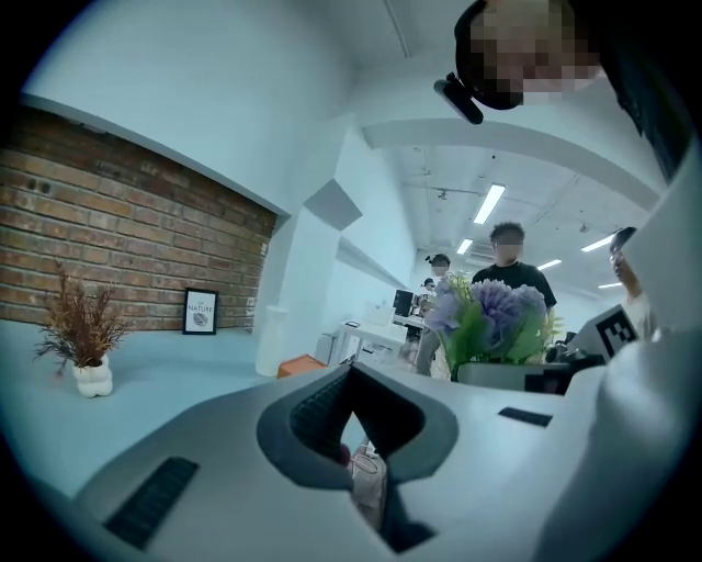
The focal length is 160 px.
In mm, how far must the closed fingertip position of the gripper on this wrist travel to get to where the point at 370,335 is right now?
1353

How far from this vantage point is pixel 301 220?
0.861 meters

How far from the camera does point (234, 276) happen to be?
2.467 ft

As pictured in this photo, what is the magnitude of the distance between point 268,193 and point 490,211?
348.3cm

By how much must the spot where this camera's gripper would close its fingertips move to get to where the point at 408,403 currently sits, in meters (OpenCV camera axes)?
(0.016, -0.001, -0.050)

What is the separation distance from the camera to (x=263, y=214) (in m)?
0.835

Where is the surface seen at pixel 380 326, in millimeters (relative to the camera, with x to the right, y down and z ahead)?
(299, 491, 1776)

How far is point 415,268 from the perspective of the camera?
4691 millimetres

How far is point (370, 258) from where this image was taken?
6.401 ft

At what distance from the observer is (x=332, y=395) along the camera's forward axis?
82 millimetres

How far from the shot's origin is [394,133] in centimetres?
87.6

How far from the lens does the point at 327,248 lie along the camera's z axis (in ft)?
3.637

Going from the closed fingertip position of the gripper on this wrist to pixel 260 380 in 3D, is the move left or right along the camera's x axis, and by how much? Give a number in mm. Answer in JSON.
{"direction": "left", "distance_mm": 330}

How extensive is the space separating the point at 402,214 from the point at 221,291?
9.826 feet

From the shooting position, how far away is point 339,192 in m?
0.869

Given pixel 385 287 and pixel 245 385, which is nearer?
pixel 245 385

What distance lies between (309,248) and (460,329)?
3.089 feet

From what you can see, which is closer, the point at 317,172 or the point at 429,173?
the point at 317,172

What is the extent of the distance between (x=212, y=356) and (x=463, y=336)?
76.4 cm

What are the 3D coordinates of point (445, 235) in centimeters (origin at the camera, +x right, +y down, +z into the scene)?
(258.4, -129.2, 418.1)

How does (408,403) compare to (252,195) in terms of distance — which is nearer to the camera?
(408,403)

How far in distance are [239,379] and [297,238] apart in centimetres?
70.6

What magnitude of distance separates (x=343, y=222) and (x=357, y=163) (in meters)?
0.404

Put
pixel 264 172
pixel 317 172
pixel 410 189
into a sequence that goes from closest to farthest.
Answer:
pixel 264 172 < pixel 317 172 < pixel 410 189

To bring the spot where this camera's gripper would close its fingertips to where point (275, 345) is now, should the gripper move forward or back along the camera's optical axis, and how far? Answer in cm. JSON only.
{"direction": "forward", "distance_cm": 41.9}

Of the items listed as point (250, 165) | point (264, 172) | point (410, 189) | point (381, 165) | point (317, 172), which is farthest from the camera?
point (410, 189)

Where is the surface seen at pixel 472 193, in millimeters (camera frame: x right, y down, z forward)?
(2054, -1521, 2306)
